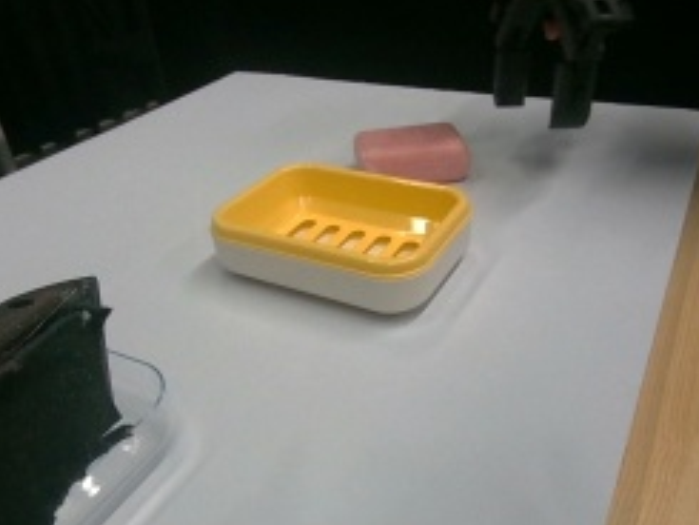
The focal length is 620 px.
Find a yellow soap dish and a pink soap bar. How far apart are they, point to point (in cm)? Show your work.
Yellow soap dish: at (343, 232), depth ≈ 37.5 cm
Pink soap bar: at (417, 152), depth ≈ 43.1 cm
Difference in the image plane ≈ 7.9 cm
Depth difference = 43.1 - 37.5 = 5.6 cm
Straight-line distance = sqrt(difference in the image plane^2 + depth difference^2) = sqrt(7.9^2 + 5.6^2) = 9.7 cm
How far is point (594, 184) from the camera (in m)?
0.427
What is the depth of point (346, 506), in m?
0.227
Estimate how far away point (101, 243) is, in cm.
40.8
